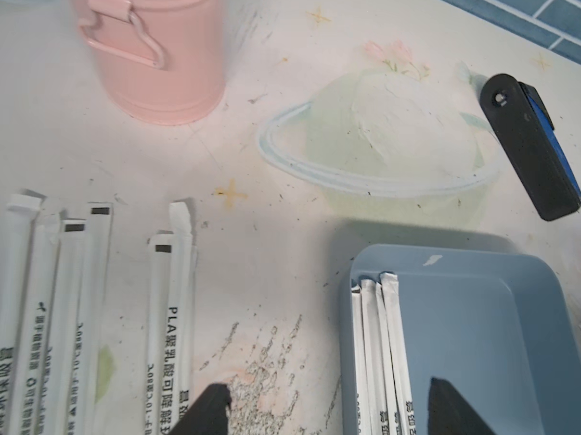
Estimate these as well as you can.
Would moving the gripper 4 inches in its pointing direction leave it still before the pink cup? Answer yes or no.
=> yes
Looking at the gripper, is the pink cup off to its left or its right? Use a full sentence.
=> Measured against the claw, the pink cup lies left.
